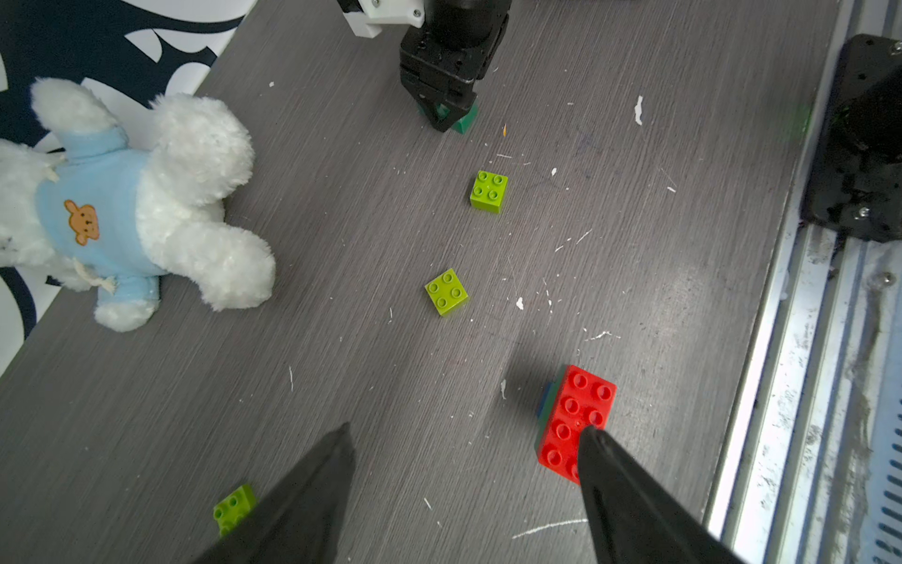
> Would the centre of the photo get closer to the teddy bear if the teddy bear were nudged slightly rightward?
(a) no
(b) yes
(b) yes
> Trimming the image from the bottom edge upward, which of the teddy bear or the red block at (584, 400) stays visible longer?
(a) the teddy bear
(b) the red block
(a) the teddy bear
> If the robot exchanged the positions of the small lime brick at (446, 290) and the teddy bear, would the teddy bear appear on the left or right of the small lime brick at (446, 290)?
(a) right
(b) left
(a) right
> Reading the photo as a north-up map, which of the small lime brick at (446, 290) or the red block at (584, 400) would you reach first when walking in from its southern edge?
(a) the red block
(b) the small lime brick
(a) the red block
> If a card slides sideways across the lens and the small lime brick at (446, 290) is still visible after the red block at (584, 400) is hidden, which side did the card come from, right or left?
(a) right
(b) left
(a) right
